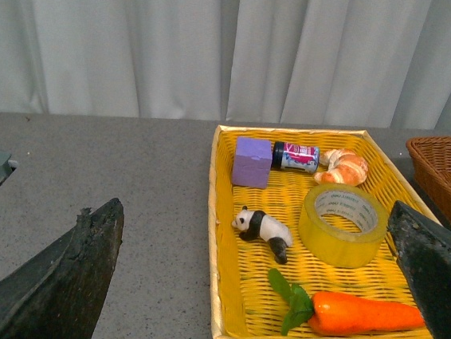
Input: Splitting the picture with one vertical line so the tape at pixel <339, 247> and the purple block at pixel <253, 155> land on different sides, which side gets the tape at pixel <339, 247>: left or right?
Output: Right.
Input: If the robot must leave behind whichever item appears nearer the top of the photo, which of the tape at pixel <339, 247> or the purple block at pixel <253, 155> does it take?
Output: The tape.
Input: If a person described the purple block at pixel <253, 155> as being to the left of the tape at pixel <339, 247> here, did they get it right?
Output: Yes.
